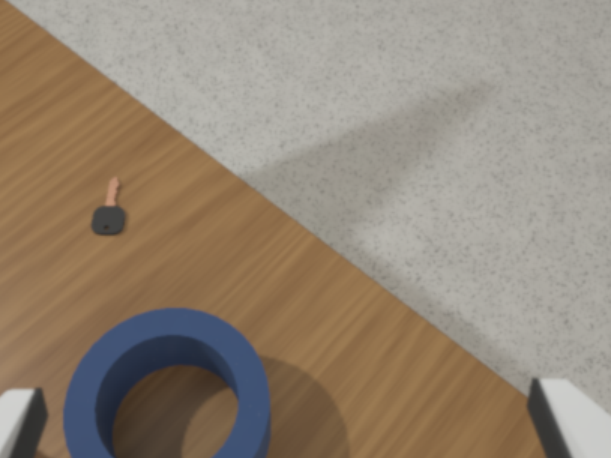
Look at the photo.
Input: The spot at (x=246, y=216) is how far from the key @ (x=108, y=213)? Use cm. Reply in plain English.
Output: The distance separating the key @ (x=108, y=213) and the spot at (x=246, y=216) is roughly 9.5 cm.
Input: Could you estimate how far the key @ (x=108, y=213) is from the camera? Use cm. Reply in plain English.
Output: From the lens, the key @ (x=108, y=213) is about 50.5 cm away.
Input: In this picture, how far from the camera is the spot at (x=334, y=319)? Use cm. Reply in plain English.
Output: Looking through the camera, the spot at (x=334, y=319) is about 47.3 cm away.
